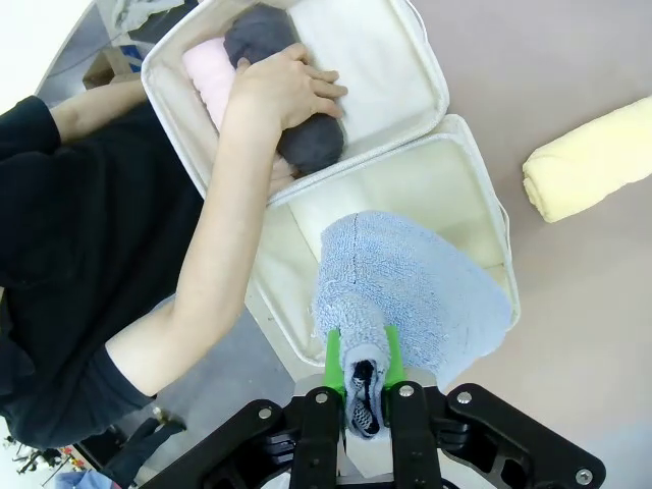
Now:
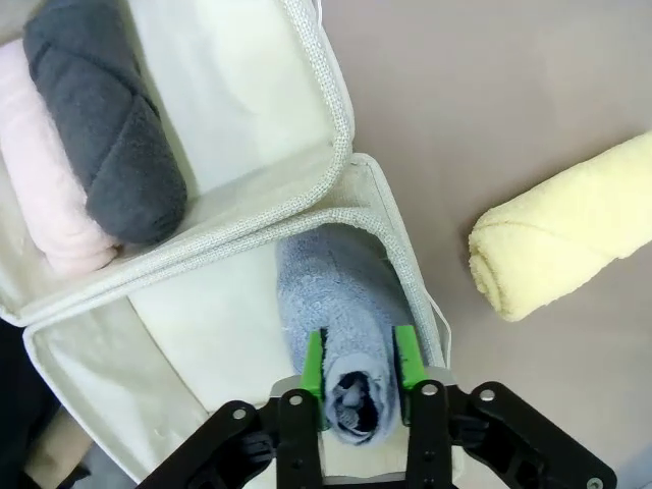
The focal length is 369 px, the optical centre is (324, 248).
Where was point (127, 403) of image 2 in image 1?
[290, 286]
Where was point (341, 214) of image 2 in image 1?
[441, 139]
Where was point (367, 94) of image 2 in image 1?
[455, 77]
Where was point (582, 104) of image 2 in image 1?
[601, 78]
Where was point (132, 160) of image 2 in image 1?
[314, 117]
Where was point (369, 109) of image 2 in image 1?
[457, 87]
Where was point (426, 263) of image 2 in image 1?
[499, 188]
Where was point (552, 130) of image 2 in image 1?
[580, 97]
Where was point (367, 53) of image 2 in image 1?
[453, 51]
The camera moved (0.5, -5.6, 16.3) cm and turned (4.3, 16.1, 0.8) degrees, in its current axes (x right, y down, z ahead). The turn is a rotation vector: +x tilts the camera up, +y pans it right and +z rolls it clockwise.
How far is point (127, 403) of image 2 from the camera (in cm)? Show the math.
In image 1: (290, 286)
Lens distortion: too large to triangulate
Depth ≈ 28.5 cm
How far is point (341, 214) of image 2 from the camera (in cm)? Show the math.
In image 1: (441, 139)
Lens distortion: too large to triangulate
Depth ≈ 14.9 cm
